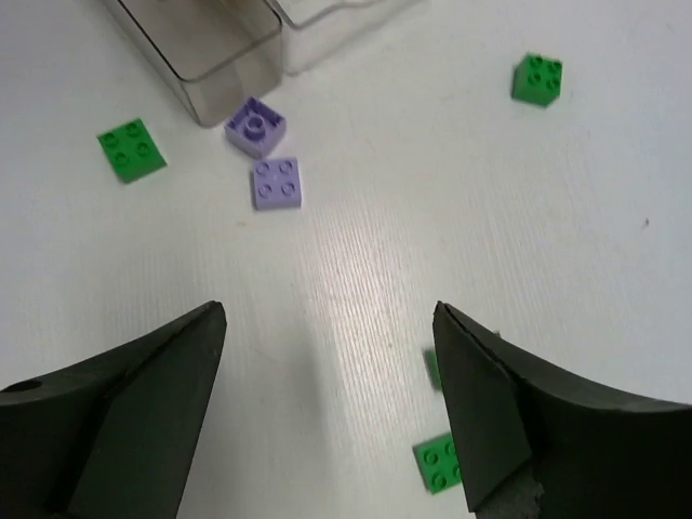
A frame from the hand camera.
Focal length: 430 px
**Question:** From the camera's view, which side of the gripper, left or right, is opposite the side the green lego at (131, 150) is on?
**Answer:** right

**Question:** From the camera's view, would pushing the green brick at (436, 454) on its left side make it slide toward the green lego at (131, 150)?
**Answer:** no

